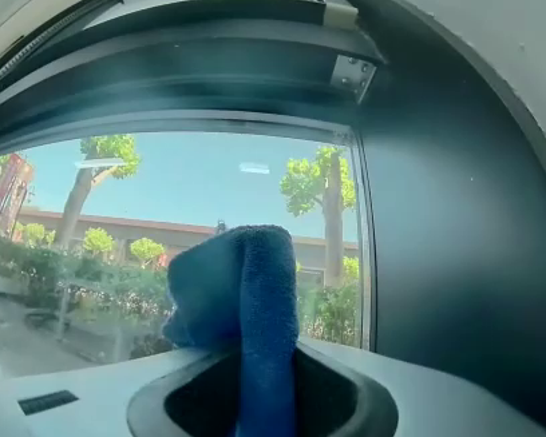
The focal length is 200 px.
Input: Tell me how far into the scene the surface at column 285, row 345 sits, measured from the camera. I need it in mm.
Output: 82 mm.
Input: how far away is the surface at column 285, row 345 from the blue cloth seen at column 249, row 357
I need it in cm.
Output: 1.8 cm.
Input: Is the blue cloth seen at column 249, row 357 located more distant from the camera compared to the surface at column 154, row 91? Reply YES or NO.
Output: NO.
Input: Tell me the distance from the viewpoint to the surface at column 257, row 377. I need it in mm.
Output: 78 mm.
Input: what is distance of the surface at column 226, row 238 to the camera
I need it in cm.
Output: 10.6 cm.
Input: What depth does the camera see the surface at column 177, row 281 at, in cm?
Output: 10.1 cm.
